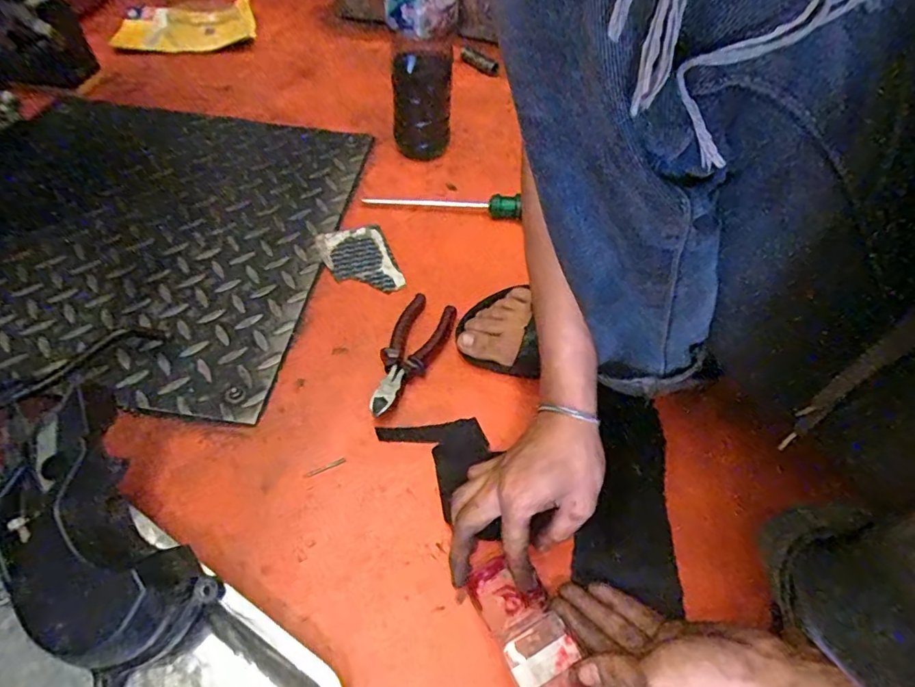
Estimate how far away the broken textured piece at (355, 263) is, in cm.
64.4
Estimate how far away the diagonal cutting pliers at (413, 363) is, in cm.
55.1
